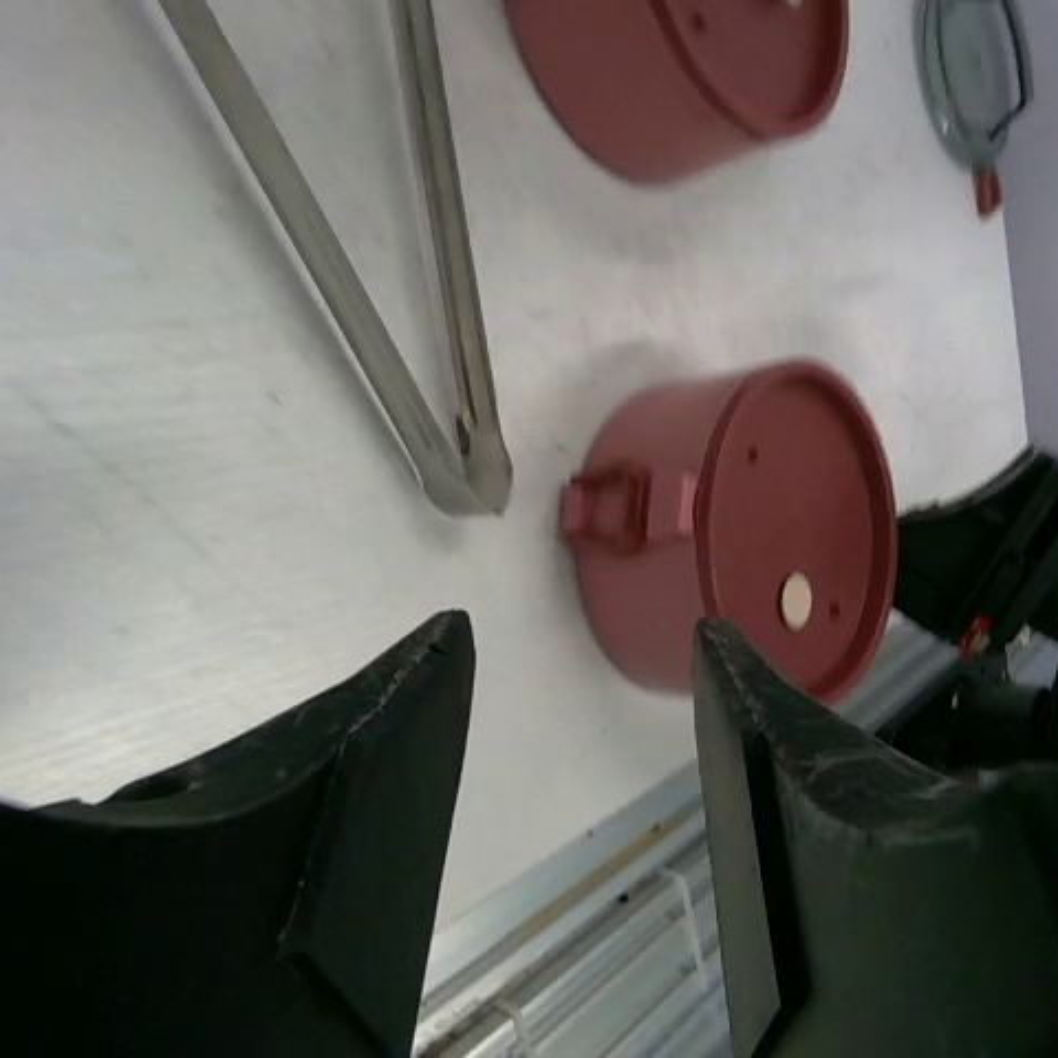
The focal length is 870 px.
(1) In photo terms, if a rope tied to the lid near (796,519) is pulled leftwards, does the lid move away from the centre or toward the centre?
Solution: Toward the centre.
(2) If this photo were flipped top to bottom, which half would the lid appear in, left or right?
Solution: Right.
